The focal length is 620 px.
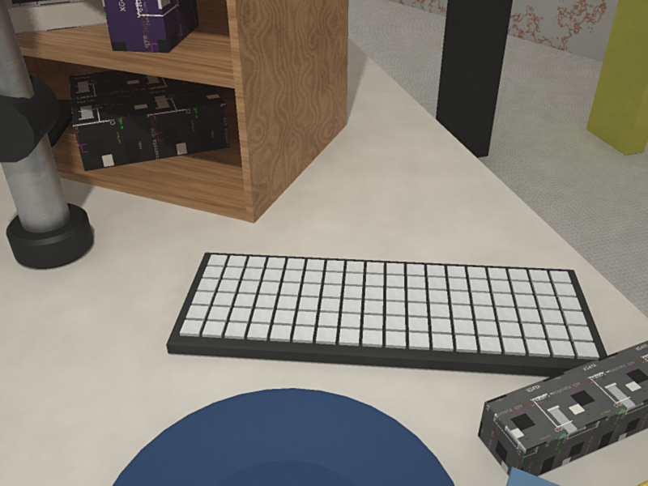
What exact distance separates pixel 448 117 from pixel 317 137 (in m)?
1.772

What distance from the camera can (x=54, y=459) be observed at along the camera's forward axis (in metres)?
0.438

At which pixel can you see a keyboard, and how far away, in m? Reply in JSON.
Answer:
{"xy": [387, 314], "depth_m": 0.536}

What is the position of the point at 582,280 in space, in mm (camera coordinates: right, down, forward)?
(249, 36, 598)

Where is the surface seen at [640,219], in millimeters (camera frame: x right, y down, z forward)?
(1104, -83, 2172)

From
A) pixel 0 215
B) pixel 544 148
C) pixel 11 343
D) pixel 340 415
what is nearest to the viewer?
pixel 340 415

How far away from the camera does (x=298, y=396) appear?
1.493 feet

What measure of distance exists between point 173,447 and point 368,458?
5.22 inches

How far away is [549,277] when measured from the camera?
0.580 meters

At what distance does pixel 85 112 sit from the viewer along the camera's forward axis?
762 millimetres

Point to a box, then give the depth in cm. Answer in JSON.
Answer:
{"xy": [143, 117], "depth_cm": 75.7}

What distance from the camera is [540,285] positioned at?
1.855 ft

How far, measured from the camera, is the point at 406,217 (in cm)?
69.2

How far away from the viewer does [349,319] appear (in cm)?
53.0

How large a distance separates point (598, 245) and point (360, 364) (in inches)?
69.75

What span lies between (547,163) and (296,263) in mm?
2161

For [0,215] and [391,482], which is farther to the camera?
[0,215]

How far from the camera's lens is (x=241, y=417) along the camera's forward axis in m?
0.445

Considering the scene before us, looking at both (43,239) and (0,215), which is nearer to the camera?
(43,239)
